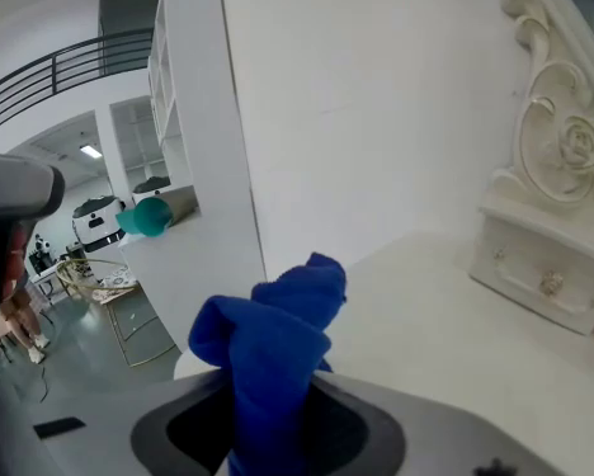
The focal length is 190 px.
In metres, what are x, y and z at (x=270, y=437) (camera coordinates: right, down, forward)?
(-0.009, 0.090, 0.058)

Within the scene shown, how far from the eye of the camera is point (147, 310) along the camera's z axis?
4.345 feet

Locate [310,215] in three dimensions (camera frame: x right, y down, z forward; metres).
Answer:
(0.042, -0.072, 0.611)

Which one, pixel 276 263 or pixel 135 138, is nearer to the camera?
pixel 276 263

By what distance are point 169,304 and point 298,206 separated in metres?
0.721

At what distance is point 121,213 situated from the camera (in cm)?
64.8

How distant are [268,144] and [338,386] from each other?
2.417ft

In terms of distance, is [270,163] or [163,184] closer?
[270,163]

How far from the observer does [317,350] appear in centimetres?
7.4

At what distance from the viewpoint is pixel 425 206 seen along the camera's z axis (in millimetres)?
342

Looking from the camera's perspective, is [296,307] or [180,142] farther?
[180,142]

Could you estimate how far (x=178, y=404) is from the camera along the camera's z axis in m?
0.045

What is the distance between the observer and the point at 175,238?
0.695 meters

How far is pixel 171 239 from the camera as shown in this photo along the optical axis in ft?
2.249

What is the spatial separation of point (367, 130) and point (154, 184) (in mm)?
2113

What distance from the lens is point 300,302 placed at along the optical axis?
8.9cm

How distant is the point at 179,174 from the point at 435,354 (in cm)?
154.2
